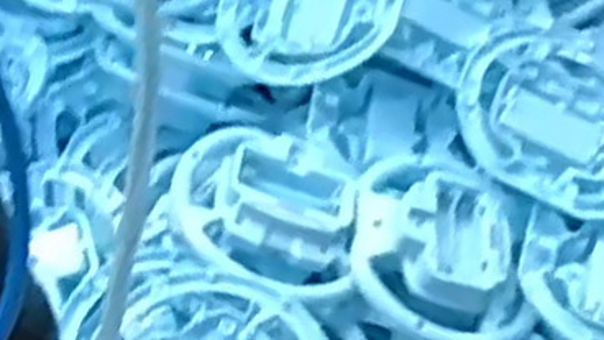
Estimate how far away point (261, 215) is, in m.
0.489
